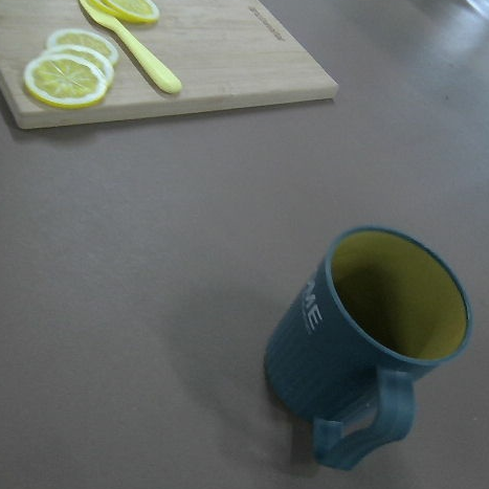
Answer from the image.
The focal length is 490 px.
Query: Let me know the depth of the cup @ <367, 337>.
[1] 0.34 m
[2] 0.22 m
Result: 2
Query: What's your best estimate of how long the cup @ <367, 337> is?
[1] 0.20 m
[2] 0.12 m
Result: 2
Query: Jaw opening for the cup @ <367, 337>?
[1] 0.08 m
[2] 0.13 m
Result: 1
